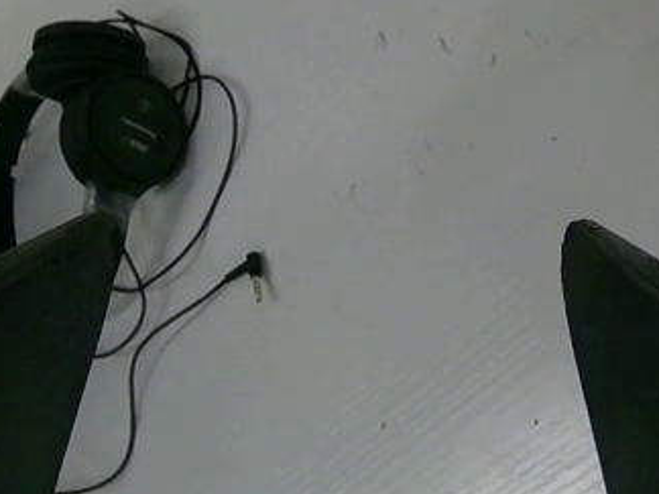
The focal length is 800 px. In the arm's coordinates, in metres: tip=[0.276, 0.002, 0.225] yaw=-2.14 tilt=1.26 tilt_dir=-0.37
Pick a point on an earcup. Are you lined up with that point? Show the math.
Earcup: pixel (123, 122)
Where the gripper would land if it went straight down: (633, 333)
Offset right in the image ≈ -0.241 m
Offset up in the image ≈ 0.117 m
Image right, in the arm's axes = (cos(yaw), sin(yaw)) = (cos(-2.14), sin(-2.14)) = (-0.539, -0.842)
Image up, in the arm's axes = (-sin(yaw), cos(yaw)) = (0.842, -0.539)
Move = offset right * image right + offset up * image up = -0.241 * (-0.539, -0.842) + 0.117 * (0.842, -0.539) = (0.228, 0.140) m
Target = tip + move = (0.276, 0.002) + (0.228, 0.140) = (0.504, 0.142) m
Length of the move = sqrt(0.228^2 + 0.140^2) = 0.268 m
Lined up (within 0.02 m)? 0.268 >= 0.02, so no
